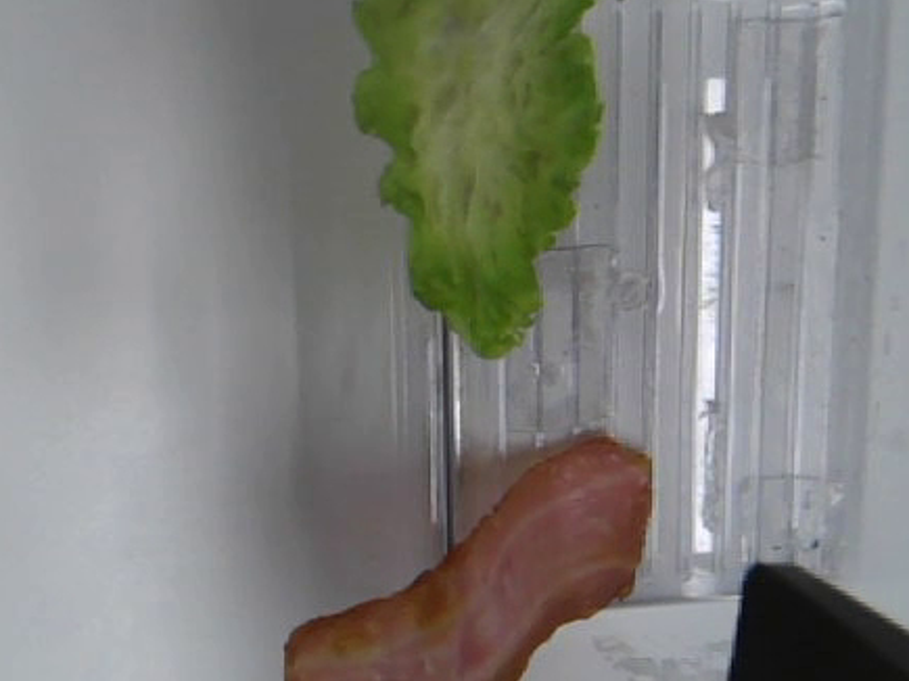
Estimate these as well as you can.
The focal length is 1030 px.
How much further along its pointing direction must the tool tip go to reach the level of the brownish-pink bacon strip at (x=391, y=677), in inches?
Approximately 3.4 inches.

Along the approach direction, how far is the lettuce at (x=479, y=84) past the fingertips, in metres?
Approximately 0.137 metres.

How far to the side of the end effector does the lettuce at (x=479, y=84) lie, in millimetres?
Right: 33 millimetres.

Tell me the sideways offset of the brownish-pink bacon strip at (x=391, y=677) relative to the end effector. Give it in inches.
Right: 0.5 inches.

